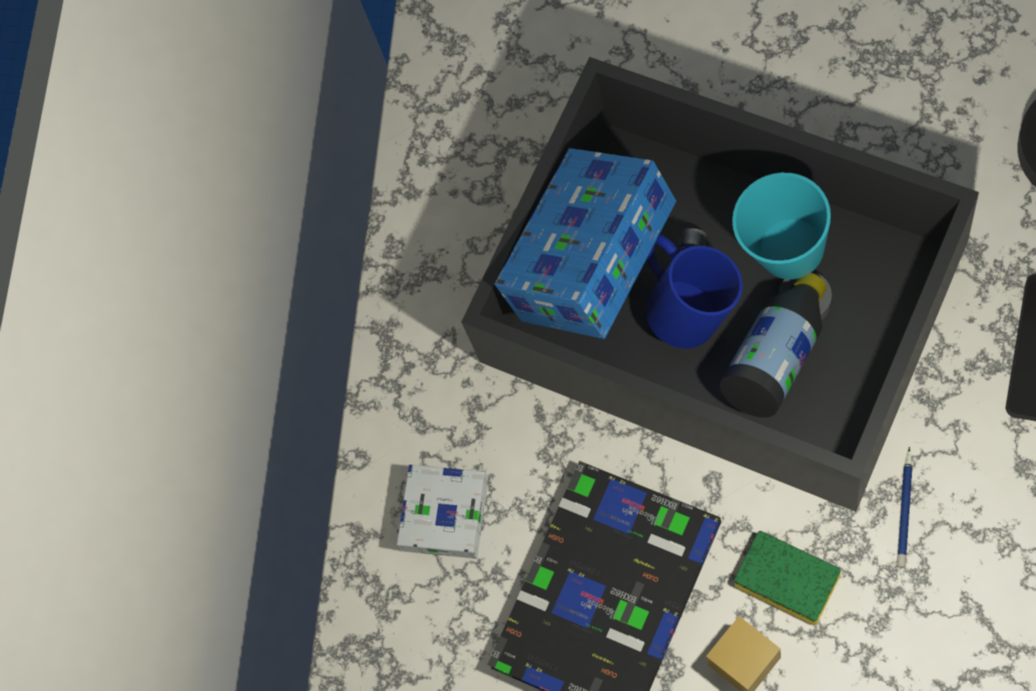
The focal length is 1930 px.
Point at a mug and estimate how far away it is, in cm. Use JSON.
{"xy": [691, 294], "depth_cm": 190.3}
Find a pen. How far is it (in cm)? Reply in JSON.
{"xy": [905, 512], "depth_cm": 182.5}
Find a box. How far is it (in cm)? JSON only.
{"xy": [586, 242], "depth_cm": 179.9}
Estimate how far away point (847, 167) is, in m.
1.847
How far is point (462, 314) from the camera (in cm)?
196.1
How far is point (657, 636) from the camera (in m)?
1.804
